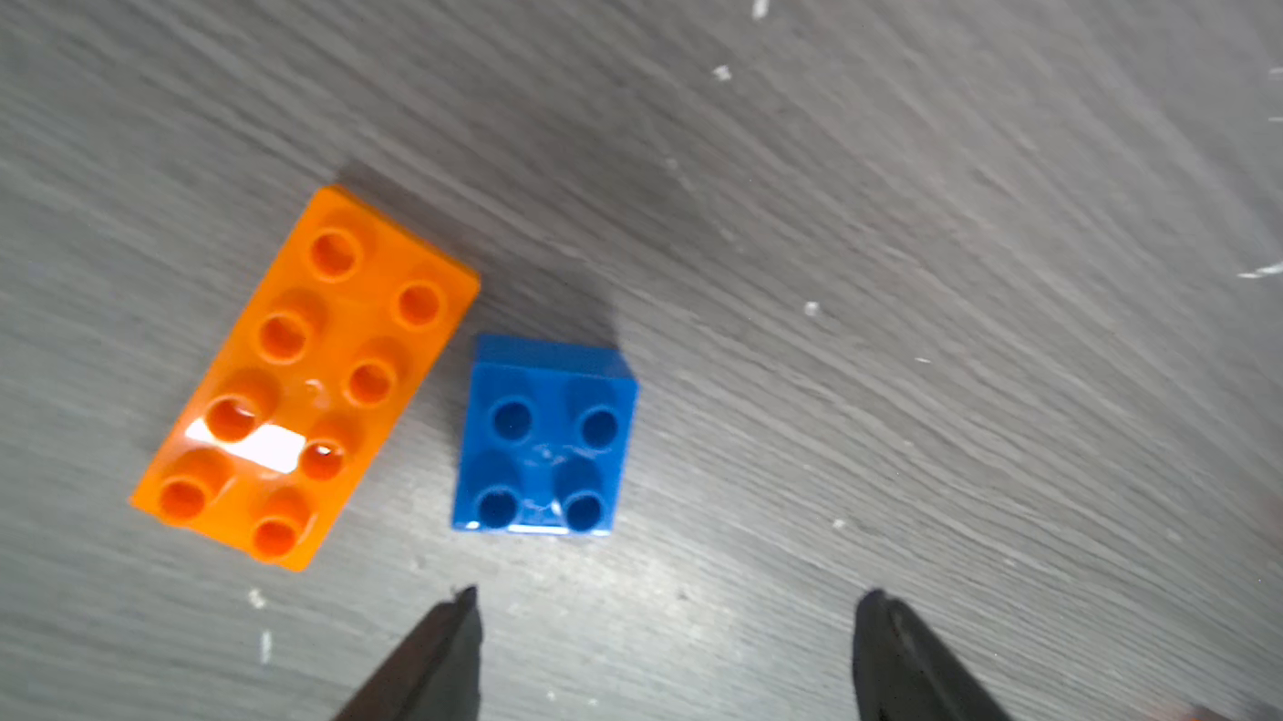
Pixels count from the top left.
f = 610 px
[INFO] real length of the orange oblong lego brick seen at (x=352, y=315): 6 cm
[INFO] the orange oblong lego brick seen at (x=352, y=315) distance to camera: 11 cm
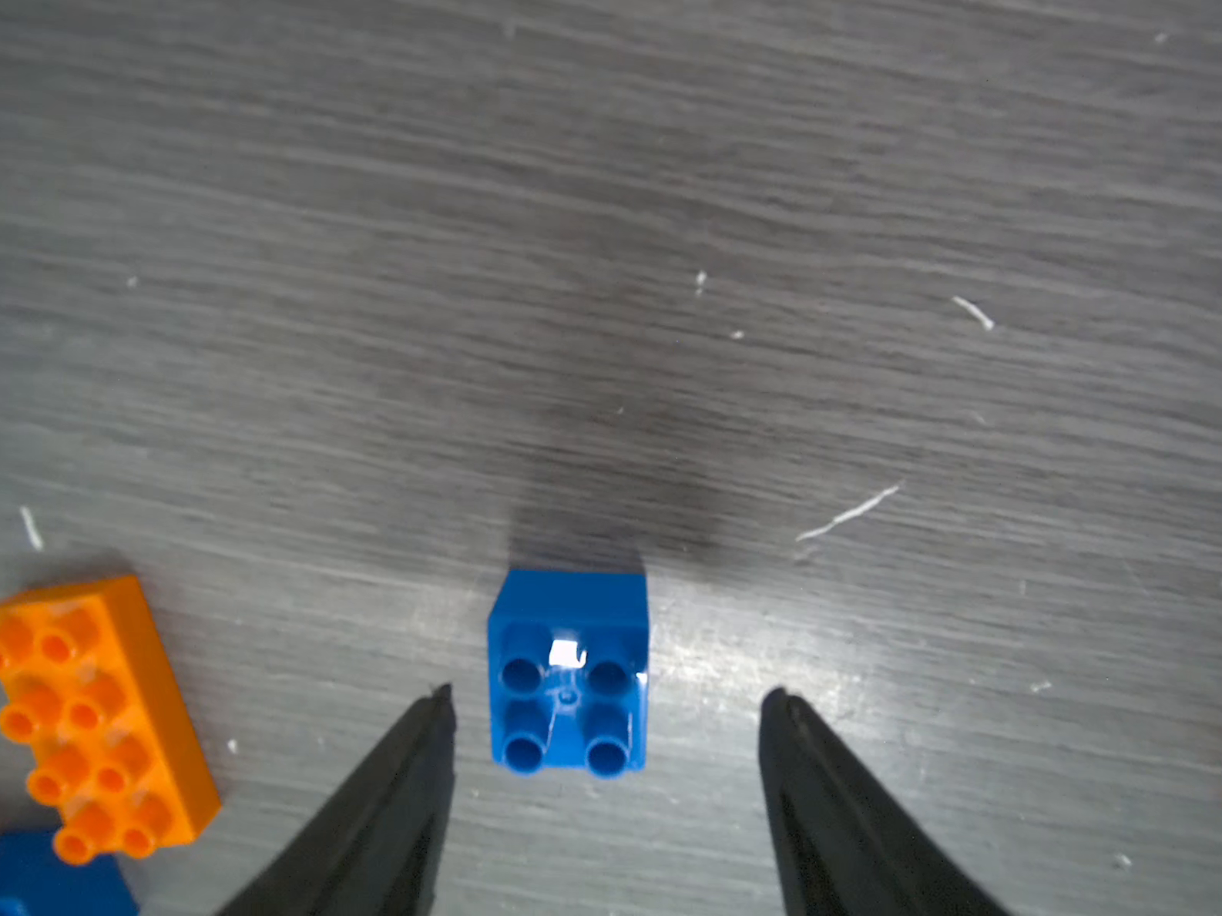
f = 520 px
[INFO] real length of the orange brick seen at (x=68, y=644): 6 cm
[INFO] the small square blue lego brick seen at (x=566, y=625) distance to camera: 10 cm
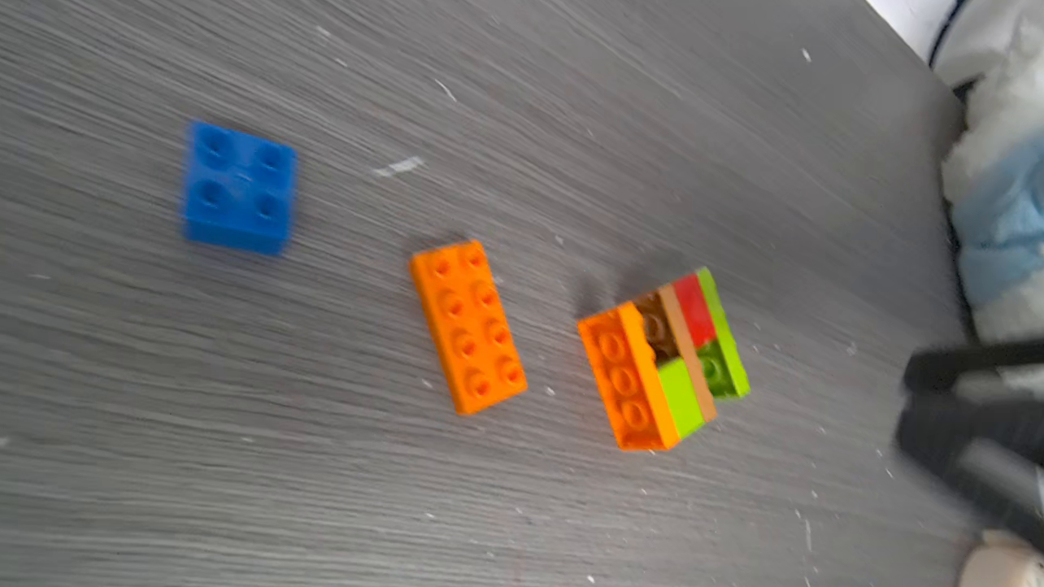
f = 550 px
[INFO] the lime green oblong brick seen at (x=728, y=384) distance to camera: 27 cm
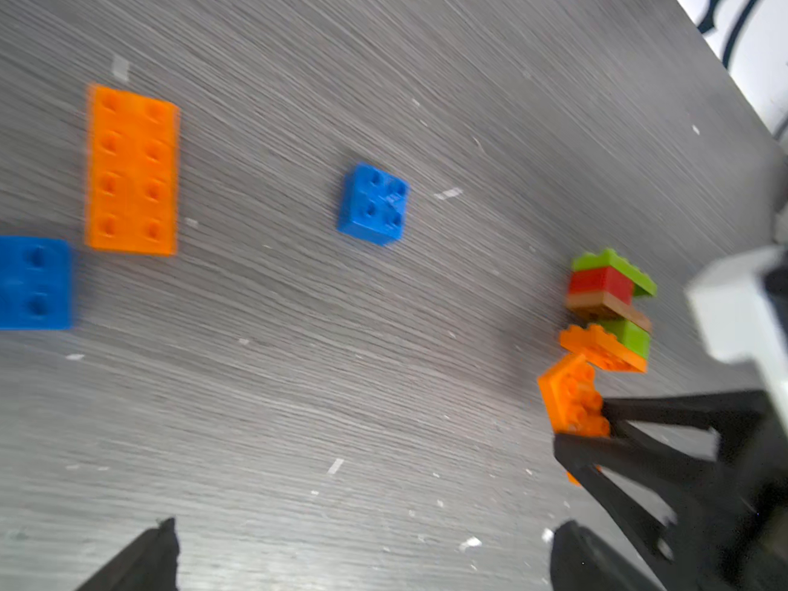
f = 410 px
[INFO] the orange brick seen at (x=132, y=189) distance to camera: 17 cm
